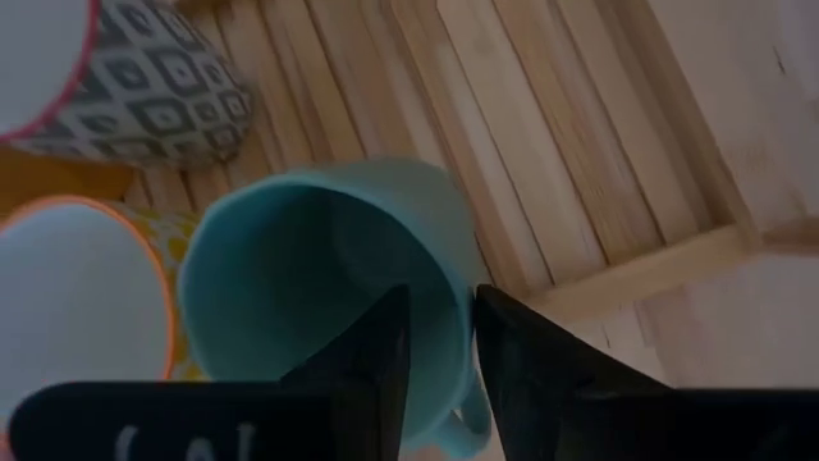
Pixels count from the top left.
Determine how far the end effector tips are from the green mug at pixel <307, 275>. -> About 61 millimetres
